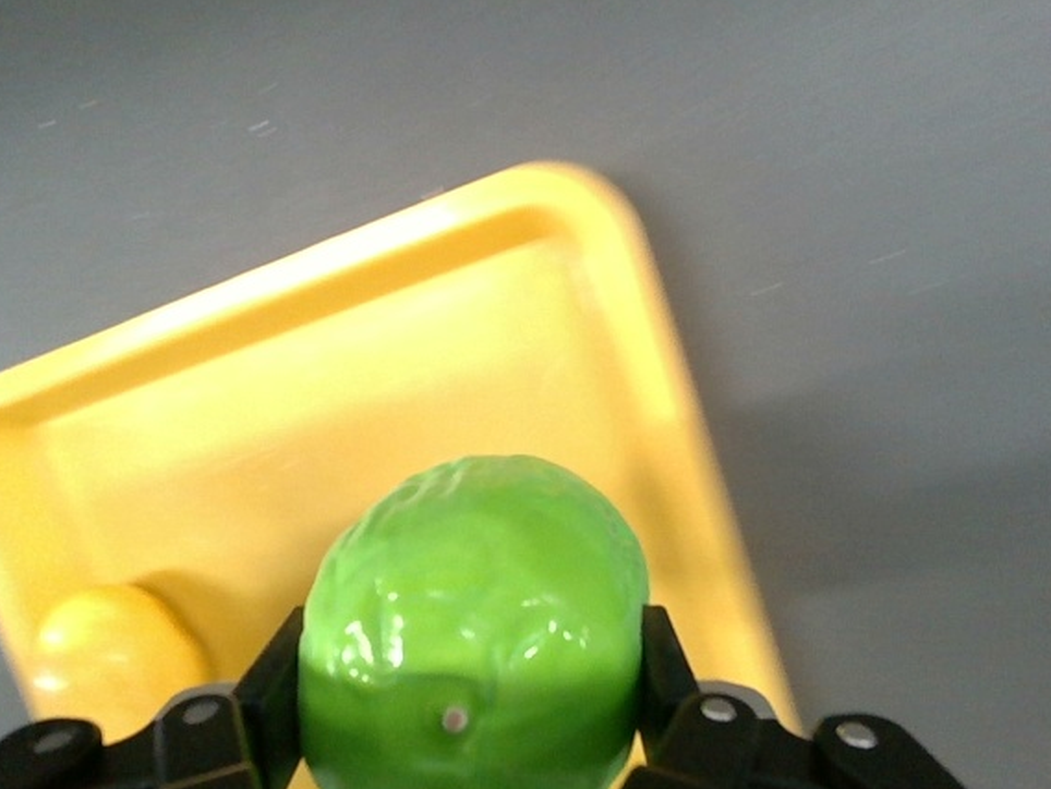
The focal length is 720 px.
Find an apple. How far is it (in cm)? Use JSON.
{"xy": [470, 643], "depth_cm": 11.4}
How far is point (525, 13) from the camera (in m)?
0.27
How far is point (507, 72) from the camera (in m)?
0.27
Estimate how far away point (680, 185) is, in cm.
26.8
